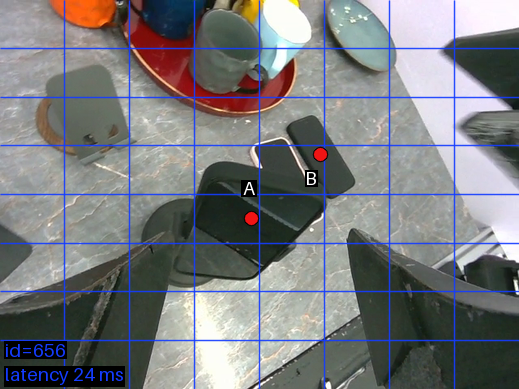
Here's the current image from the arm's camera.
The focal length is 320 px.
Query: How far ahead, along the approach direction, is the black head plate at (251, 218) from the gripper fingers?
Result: roughly 33 mm
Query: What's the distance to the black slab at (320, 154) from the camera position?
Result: roughly 554 mm
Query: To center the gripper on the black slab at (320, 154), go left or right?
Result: right
